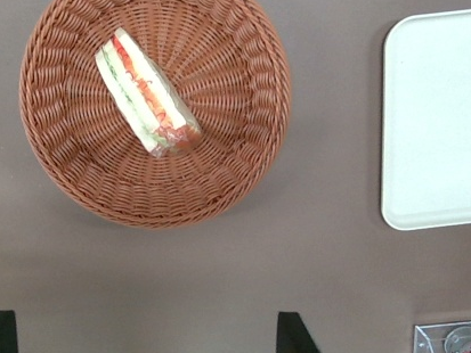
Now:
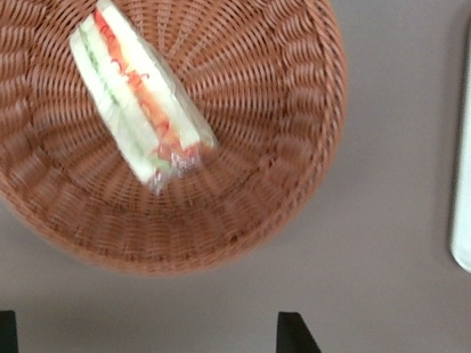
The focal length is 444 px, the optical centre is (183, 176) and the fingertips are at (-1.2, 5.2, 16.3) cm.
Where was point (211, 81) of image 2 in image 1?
[196, 86]
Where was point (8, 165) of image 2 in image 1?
[50, 148]
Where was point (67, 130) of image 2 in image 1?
[92, 123]
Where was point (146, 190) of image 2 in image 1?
[149, 168]
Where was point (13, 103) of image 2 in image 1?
[53, 103]
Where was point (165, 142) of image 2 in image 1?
[163, 125]
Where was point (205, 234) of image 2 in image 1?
[194, 199]
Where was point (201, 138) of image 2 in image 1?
[187, 123]
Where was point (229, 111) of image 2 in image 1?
[210, 107]
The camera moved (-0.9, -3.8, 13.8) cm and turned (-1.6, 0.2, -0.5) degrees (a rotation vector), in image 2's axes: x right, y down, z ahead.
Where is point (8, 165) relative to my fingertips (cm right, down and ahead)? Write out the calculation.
Same point in image 1: (50, 148)
Lens distortion: small
Without the rotation = (50, 148) rotated by (1.6, -0.2, 0.5) degrees = (48, 134)
Shift in x = 48 - 8 = 40 px
Pixels from centre = 48 - 183 = -135 px
Depth = (focal length * move right - pixels from centre * move ahead) / shift = (444 * (-0.9) - (-135) * 13.8) / 40 = (-399.6 - (-1863)) / 40 = 1463.4 / 40 = 36.6 cm
Right of the camera = (x - centre x) * depth / focal length = (8 - 183) * 36.6 / 444 = -14.4 cm
Down from the camera = (y - centre y) * depth / focal length = (165 - 176) * 36.6 / 444 = -0.9 cm
Offset = (right, down, depth) - fingertips = (-14.4, -0.9, 36.6) - (-1.2, 5.2, 16.3) = (-13.2, -6.1, 20.3) cm
Between the fingers? no
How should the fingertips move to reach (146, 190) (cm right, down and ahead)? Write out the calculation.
Same point in image 1: (149, 168)
Lens distortion: small
Without the rotation = (149, 168) rotated by (1.6, -0.2, 0.5) degrees = (148, 155)
Shift in y = 155 - 190 = -35 px
Pixels from centre = 155 - 176 = -21 px
Depth = (focal length * move down - pixels from centre * move ahead) / shift = (444 * (-3.8) - (-21) * 13.8) / (-35) = (-1687.2 - (-289.8)) / (-35) = -1397.4 / (-35) = 39.9 cm
Right of the camera = (x - centre x) * depth / focal length = (146 - 183) * 39.9 / 444 = -3.3 cm
Down from the camera = (y - centre y) * depth / focal length = (190 - 176) * 39.9 / 444 = 1.3 cm
Offset = (right, down, depth) - fingertips = (-3.3, 1.3, 39.9) - (-1.2, 5.2, 16.3) = (-2.1, -3.9, 23.6) cm
Between the fingers? no
